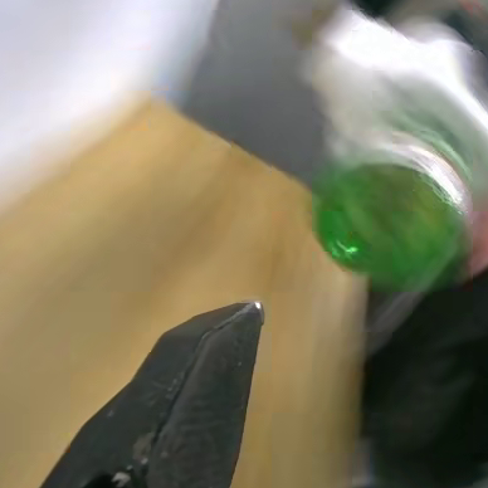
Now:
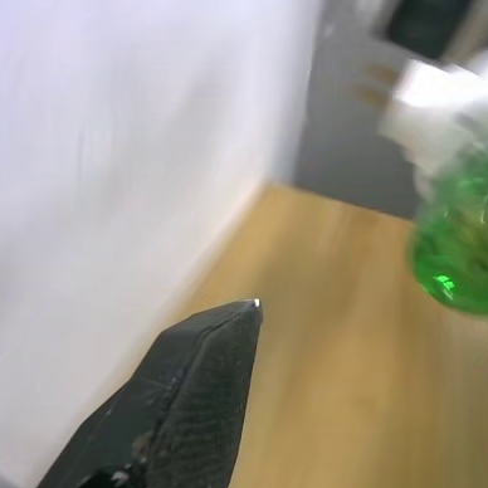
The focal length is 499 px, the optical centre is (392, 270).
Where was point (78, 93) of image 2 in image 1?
out of view
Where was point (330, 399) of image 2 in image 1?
hidden
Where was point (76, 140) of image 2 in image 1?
out of view
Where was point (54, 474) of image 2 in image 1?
on the gripper
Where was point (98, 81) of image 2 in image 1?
out of view
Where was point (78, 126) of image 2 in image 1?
out of view
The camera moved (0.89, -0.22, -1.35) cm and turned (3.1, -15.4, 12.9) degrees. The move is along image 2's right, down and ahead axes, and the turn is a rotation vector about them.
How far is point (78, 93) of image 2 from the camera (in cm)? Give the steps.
Match in image 1: out of view, so can't triangulate
Depth by eye: about 25.9 cm
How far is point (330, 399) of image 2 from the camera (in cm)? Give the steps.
Match in image 1: hidden, so can't triangulate
Depth by eye: about 37.4 cm
